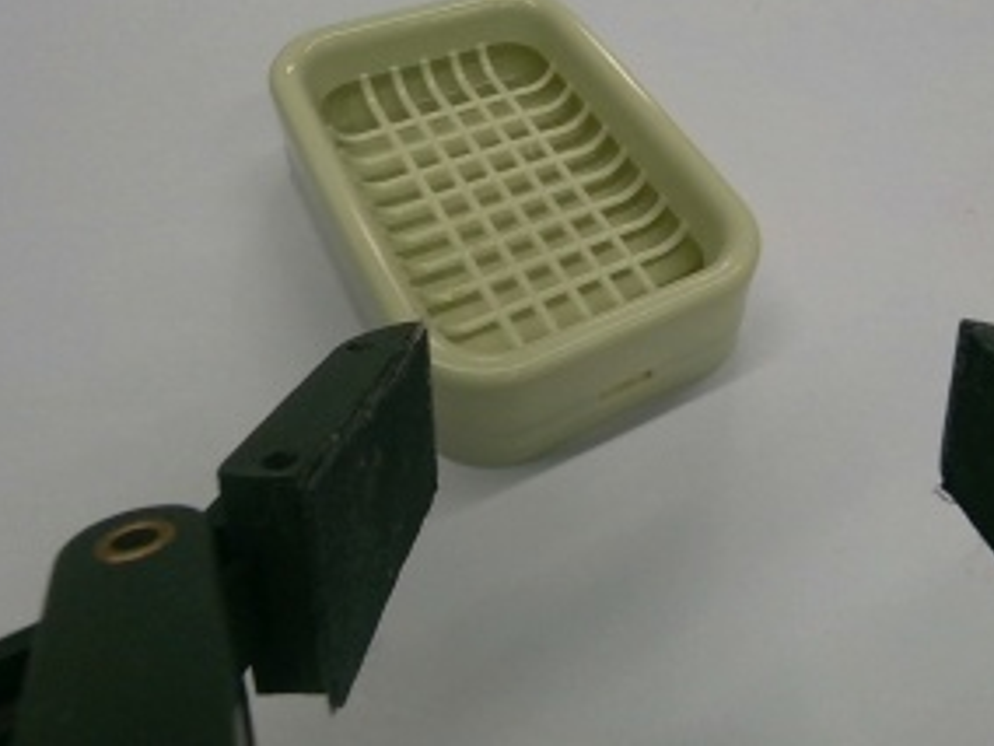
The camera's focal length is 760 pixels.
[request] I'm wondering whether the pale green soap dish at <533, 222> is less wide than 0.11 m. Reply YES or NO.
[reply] YES
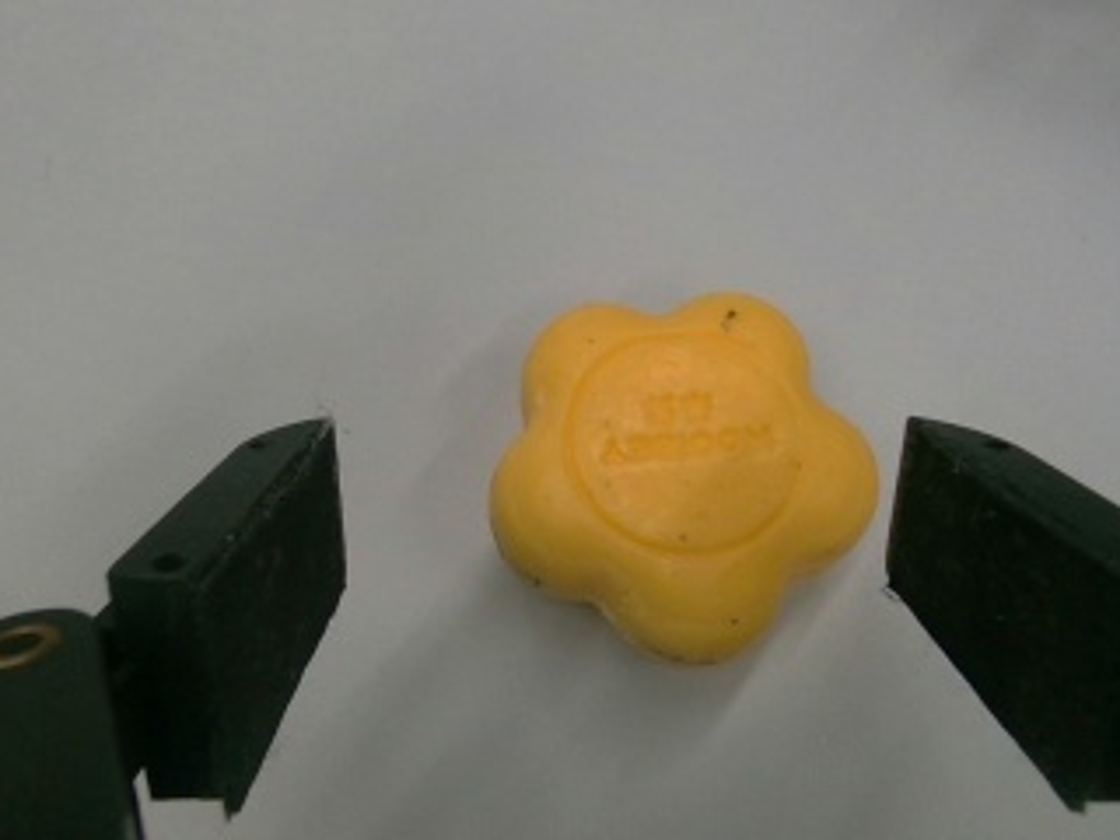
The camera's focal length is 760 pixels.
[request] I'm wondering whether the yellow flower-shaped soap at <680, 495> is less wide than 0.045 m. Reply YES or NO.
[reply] NO
